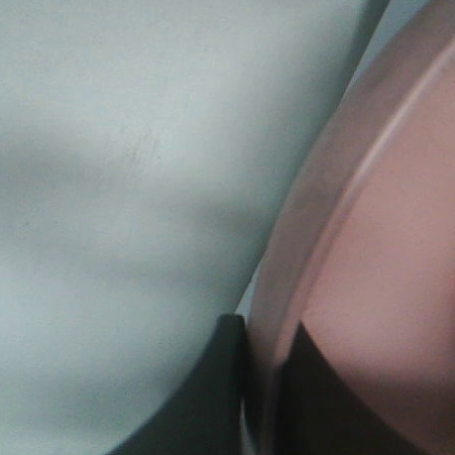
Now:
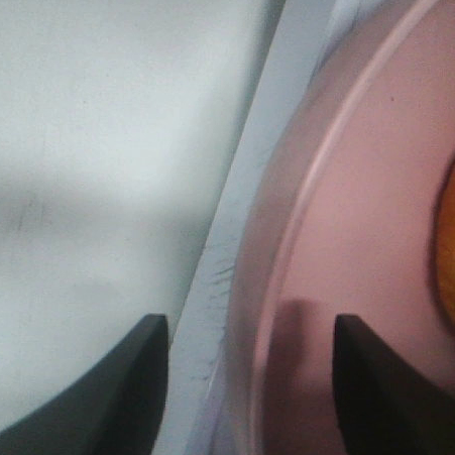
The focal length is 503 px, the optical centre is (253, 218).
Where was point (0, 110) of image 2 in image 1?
[136, 48]
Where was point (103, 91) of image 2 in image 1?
[222, 42]
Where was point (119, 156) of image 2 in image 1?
[225, 105]
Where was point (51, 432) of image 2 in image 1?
on the gripper
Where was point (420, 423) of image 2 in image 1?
on the gripper
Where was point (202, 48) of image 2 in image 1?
[311, 13]
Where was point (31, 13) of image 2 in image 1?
out of view
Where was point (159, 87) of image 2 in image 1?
[269, 45]
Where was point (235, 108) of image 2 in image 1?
[331, 73]
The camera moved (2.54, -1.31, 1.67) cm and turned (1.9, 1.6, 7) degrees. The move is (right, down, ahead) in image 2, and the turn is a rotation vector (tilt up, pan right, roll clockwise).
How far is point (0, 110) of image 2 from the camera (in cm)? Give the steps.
In image 1: (136, 48)
Lens distortion: small
With the camera's turn undone = (136, 48) rotated by (-1.9, -1.6, -7) degrees = (104, 81)
Shift in x = 104 - 0 = 104 px
Pixels from centre = 104 - 253 = -149 px
Depth = (focal length · move right - pixels from centre · move ahead) / shift = (503 · 2.54 - (-149) · 1.67) / 104 = (1277.62 - (-248.83)) / 104 = 1526.45 / 104 = 14.7 cm
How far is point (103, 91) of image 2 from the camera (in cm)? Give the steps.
In image 1: (222, 42)
Lens distortion: small
With the camera's turn undone = (222, 42) rotated by (-1.9, -1.6, -7) degrees = (188, 66)
Shift in x = 188 - 103 = 85 px
Pixels from centre = 188 - 253 = -65 px
Depth = (focal length · move right - pixels from centre · move ahead) / shift = (503 · 2.54 - (-65) · 1.67) / 85 = (1277.62 - (-108.55)) / 85 = 1386.17 / 85 = 16.3 cm
